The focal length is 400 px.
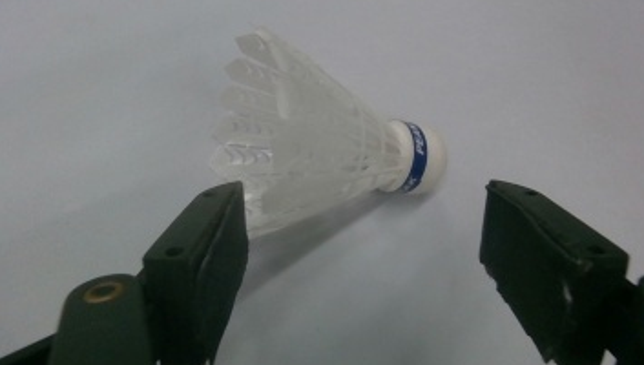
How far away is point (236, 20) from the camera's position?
17.2 centimetres

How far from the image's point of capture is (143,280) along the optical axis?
2.63 inches

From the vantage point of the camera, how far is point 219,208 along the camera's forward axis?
82 millimetres

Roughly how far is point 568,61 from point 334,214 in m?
0.16

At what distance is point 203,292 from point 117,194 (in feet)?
0.27

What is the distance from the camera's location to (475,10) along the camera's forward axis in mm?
211

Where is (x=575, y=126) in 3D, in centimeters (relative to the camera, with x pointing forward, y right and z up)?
(19.2, 12.5, 2.7)

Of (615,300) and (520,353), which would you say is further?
(520,353)

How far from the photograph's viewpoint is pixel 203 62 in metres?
0.16

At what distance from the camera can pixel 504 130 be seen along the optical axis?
18.1cm

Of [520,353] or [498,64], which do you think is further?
[498,64]

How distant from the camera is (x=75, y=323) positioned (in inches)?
2.27

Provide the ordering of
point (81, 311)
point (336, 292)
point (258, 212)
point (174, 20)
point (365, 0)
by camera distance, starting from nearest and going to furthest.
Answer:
1. point (81, 311)
2. point (258, 212)
3. point (336, 292)
4. point (174, 20)
5. point (365, 0)

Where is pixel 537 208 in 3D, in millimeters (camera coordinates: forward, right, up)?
(82, 45, -6)

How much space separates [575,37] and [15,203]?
272 millimetres

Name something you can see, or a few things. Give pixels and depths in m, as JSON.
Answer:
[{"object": "white shuttlecock", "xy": [323, 148], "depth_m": 0.098}]

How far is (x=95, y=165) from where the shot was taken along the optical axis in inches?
5.29

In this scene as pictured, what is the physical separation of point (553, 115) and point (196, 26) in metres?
0.17
